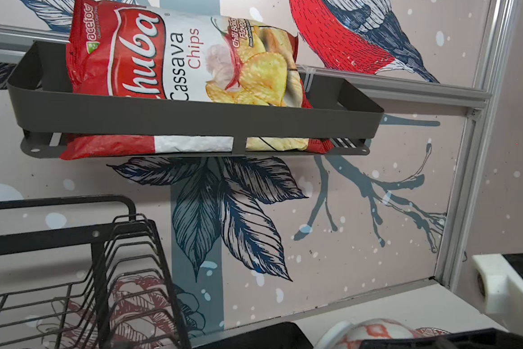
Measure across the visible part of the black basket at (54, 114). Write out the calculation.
Physical size ≈ 37.9 cm
Opposite edges: (10, 96), (374, 135)
Size in the image = √((374 - 10)² + (135 - 96)²) = 366 px
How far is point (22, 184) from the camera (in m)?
0.398
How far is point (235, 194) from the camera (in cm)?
52.8
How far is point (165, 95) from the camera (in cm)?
30.9
